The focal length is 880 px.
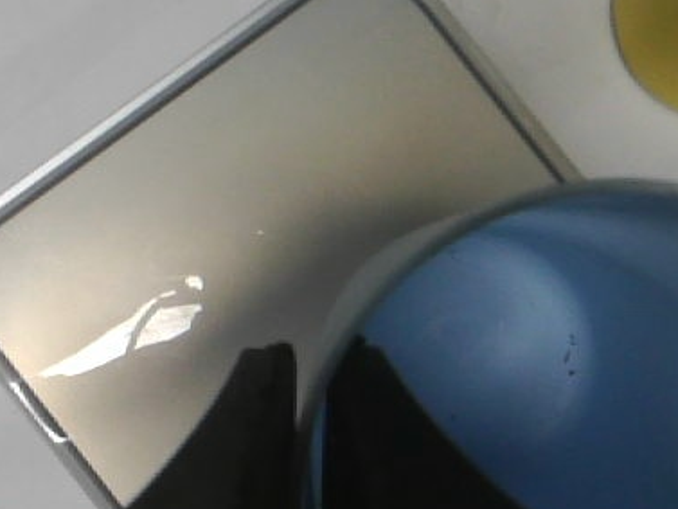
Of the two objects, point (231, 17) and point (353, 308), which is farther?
point (231, 17)

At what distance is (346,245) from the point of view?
0.207 m

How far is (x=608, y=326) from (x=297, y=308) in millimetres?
68

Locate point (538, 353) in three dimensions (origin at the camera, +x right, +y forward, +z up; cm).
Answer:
(4.1, 18.5, -2.0)

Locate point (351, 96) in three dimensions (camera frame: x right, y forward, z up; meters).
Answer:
(0.003, 0.210, 0.038)

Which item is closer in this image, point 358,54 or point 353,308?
point 353,308

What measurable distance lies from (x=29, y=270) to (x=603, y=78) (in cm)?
16.6

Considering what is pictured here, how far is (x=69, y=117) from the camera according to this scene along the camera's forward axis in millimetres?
234

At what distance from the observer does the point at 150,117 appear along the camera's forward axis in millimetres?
203

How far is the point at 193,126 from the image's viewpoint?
0.203m

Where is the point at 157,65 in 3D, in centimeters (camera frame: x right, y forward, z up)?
(-5.0, 23.7, 5.2)

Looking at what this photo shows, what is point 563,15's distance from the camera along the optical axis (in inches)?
10.04

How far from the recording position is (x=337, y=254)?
20.6cm

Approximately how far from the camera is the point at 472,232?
0.183 m

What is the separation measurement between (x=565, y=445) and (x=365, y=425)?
0.095 metres

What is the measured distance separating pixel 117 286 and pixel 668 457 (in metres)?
0.118

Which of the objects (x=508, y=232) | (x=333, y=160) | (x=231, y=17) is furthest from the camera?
(x=231, y=17)

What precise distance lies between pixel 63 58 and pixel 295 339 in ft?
0.332

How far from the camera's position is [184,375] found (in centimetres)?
20.0

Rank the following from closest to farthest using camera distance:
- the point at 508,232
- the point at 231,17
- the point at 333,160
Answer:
the point at 508,232, the point at 333,160, the point at 231,17

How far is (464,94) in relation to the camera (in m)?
0.215

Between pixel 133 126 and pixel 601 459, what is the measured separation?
123mm

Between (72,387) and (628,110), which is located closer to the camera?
(72,387)
